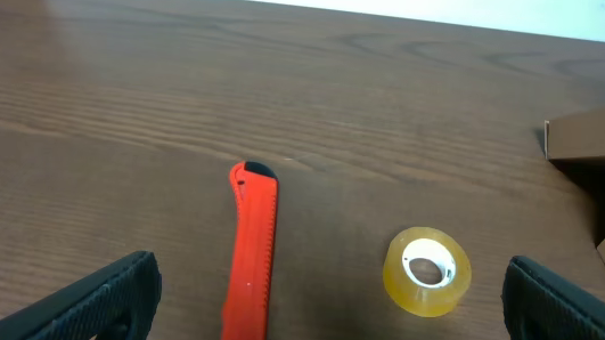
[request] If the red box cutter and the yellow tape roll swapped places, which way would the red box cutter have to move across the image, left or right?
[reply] right
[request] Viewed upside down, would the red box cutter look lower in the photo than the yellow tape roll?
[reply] yes
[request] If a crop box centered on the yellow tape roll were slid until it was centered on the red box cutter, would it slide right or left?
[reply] left
